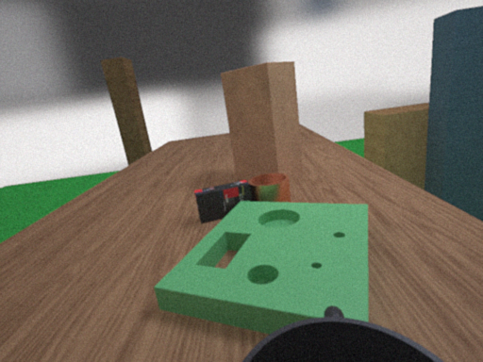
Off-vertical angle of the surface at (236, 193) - 0 deg
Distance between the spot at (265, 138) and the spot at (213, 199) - 175 millimeters
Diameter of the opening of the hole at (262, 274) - 28 millimeters
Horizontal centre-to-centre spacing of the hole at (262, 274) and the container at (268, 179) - 223 millimeters
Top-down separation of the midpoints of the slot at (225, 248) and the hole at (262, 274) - 63 millimeters
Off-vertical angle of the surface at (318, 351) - 2 deg
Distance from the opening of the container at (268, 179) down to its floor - 37 millimeters
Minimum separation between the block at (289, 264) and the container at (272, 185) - 20 millimeters
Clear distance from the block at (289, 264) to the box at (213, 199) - 5 millimeters
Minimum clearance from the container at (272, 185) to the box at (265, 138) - 48 millimeters
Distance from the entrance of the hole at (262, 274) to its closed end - 16 millimeters
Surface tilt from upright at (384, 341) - 0 deg
